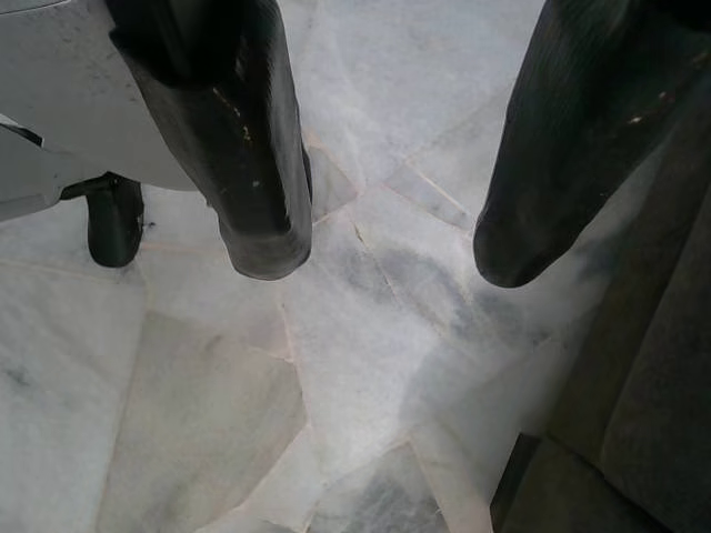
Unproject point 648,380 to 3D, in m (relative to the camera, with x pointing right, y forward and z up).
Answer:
(0.245, 0.367, -0.093)

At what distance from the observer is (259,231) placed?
7.4 cm

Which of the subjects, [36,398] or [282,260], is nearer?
[282,260]

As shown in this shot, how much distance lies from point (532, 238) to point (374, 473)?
2.022 feet

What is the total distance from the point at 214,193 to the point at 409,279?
569mm

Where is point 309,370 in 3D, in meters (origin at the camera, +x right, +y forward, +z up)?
(-0.069, 0.618, -0.141)

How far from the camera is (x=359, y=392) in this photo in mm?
621

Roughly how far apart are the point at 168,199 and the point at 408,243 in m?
0.34

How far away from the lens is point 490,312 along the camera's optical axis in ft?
2.07

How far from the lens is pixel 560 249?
82mm

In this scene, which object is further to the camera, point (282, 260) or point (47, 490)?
point (47, 490)

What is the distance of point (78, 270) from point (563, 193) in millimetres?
684

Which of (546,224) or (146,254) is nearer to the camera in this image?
(546,224)

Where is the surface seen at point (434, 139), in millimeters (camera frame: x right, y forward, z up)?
(109, 624, 186)

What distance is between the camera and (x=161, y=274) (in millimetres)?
610

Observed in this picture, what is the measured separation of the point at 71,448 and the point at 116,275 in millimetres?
250

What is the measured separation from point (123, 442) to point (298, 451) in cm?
24.5

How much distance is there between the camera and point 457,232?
62.7 cm

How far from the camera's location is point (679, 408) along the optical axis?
0.33 m

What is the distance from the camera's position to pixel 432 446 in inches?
24.64

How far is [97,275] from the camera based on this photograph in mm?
607
